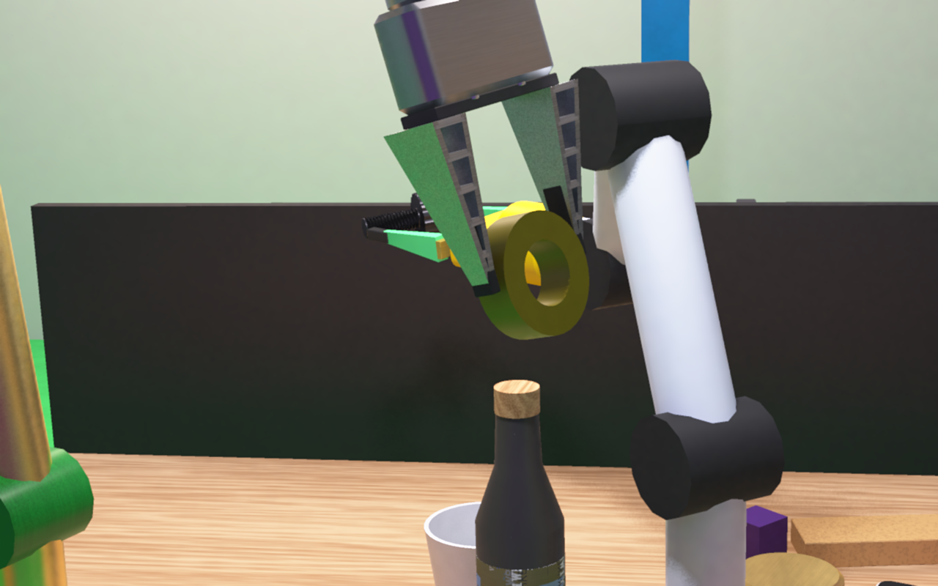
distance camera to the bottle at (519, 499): 99cm
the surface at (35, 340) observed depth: 473cm
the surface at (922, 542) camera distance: 125cm
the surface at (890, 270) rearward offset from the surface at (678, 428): 55cm
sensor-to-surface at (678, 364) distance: 102cm
